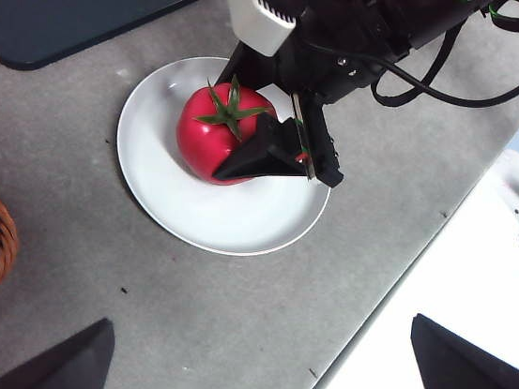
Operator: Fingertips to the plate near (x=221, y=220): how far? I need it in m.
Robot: 0.233 m
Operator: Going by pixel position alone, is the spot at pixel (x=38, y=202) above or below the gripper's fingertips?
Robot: above
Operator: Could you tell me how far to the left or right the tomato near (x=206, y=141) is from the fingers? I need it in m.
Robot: 0.043 m left
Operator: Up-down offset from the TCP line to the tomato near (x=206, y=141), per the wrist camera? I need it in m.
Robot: 0.021 m up
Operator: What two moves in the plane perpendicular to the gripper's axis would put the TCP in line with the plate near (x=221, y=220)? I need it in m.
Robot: 0.037 m left, 0.048 m down
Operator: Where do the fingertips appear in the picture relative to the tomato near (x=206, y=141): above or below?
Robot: below
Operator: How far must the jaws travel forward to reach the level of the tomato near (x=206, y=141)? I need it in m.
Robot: 0.204 m
